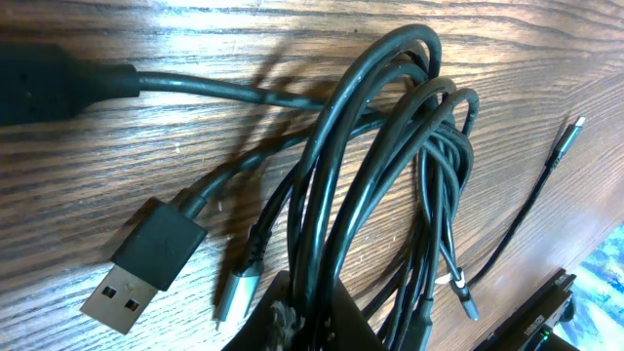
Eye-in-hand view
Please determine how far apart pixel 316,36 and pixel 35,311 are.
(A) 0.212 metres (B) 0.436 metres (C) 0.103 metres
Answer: C
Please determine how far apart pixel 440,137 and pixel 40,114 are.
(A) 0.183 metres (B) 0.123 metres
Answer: B
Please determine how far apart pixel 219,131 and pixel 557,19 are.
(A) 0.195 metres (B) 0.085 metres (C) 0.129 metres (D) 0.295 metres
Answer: A
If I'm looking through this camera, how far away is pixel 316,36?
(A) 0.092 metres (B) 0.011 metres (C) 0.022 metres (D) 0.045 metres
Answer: A
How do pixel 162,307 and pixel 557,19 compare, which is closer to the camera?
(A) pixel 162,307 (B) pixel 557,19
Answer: A
